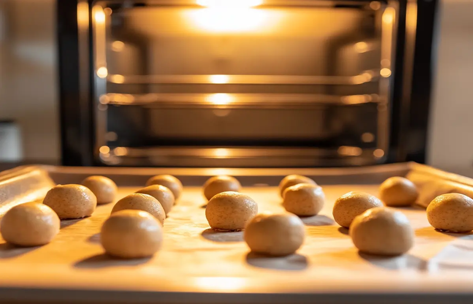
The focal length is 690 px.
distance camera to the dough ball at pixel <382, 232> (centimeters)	43
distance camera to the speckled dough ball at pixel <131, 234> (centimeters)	42
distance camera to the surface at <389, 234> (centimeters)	43
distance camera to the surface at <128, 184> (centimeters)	62
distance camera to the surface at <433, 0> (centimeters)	63
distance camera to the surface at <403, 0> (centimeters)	64
